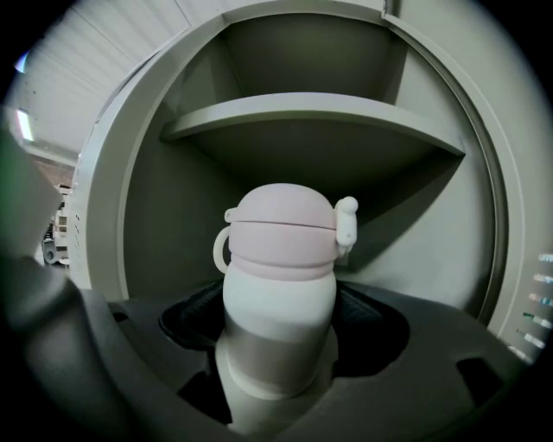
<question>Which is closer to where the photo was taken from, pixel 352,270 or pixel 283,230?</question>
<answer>Pixel 283,230</answer>
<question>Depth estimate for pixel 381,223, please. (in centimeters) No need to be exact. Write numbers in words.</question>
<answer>Twenty-two centimetres</answer>
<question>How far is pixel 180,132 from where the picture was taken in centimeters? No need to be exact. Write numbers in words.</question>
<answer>Nine centimetres</answer>
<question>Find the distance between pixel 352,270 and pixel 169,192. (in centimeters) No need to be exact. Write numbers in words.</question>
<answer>Forty-two centimetres</answer>
